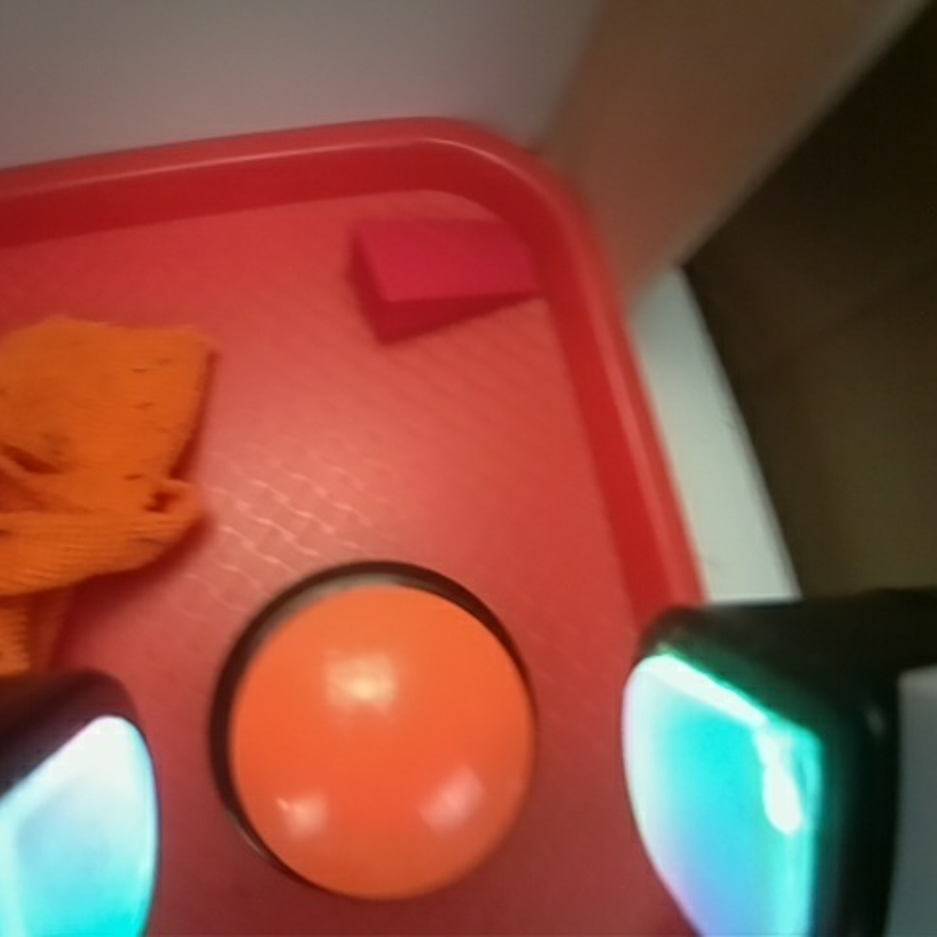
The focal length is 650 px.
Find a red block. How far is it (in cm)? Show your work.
Location: (430, 274)
Endpoints: (427, 219), (457, 318)
Size in the image = sqrt((457 - 427)**2 + (318 - 219)**2) = 103 px
True size ~ 3.3 cm
Distance = focal length * true size / size in the image = 650 * 3.3 / 103 = 20.8 cm
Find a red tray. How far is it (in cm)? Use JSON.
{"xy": [481, 449], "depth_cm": 20.3}
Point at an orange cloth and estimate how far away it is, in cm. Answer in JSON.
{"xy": [4, 479], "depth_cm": 13.9}
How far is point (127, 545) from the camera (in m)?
0.15
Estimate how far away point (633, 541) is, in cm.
19.2
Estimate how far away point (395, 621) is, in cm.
14.4
